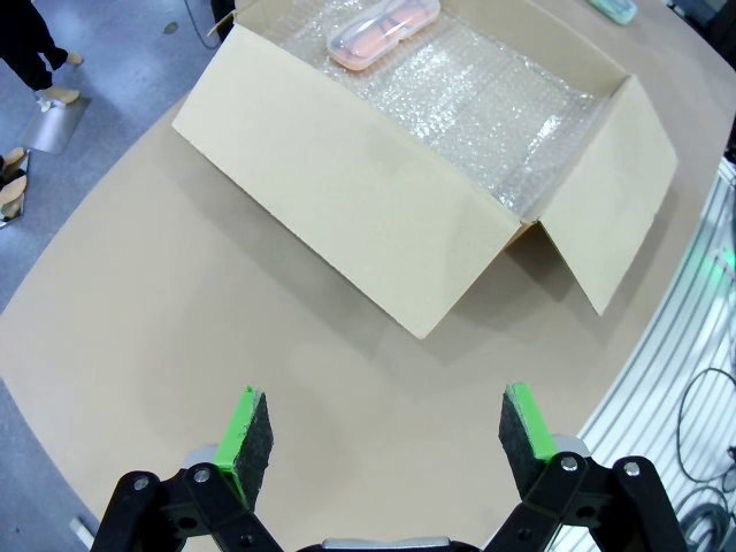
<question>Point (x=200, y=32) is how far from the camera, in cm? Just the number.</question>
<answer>152.6</answer>
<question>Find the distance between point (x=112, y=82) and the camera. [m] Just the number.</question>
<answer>1.502</answer>
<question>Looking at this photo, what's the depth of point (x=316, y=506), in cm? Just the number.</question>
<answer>36.5</answer>
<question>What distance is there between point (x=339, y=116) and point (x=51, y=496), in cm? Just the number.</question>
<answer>179.9</answer>
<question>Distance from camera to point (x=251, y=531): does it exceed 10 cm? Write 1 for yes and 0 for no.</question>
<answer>0</answer>
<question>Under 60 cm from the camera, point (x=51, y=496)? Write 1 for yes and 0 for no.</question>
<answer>0</answer>
